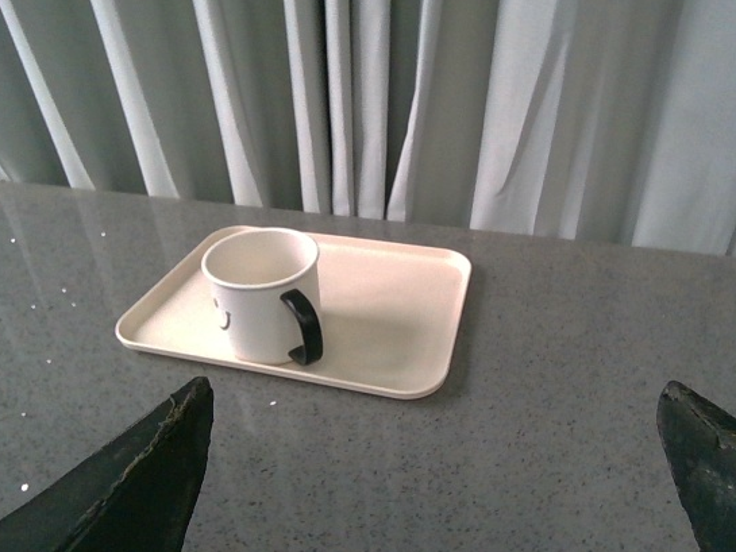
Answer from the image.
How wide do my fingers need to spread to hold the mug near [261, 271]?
roughly 8.3cm
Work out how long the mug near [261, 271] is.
roughly 11.7cm
